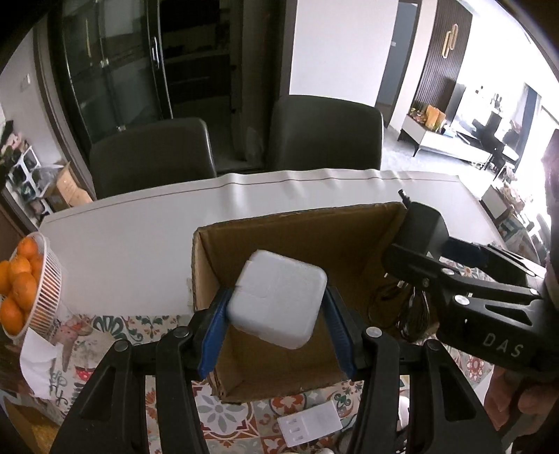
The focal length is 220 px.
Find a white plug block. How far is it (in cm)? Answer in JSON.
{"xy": [274, 303], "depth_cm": 9.8}
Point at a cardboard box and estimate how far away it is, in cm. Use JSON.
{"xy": [346, 240], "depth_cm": 26.2}
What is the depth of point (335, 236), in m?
0.25
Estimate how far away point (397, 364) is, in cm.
5.7
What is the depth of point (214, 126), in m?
2.00
